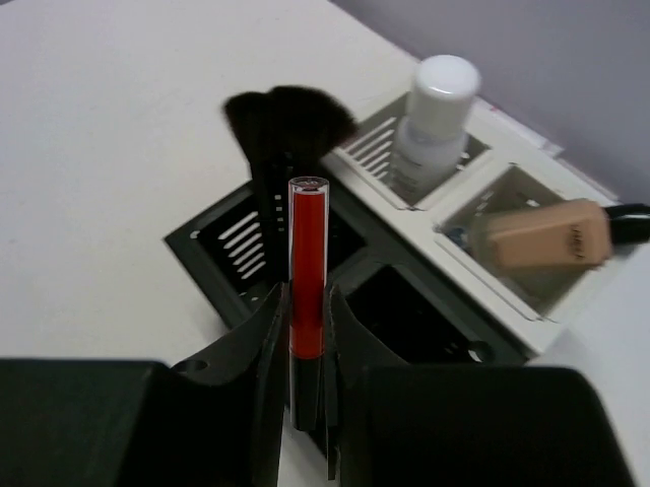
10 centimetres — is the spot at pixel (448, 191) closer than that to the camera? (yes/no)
no
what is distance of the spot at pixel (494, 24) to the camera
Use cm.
Depth: 41.0 centimetres.
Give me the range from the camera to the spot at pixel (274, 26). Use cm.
Its depth is about 54.7 centimetres.
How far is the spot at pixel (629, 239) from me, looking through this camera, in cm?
It's about 20.8 centimetres away.
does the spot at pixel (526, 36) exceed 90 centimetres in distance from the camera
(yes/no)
no
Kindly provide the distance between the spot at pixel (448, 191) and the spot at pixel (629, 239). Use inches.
Straight line: 3.8 inches.
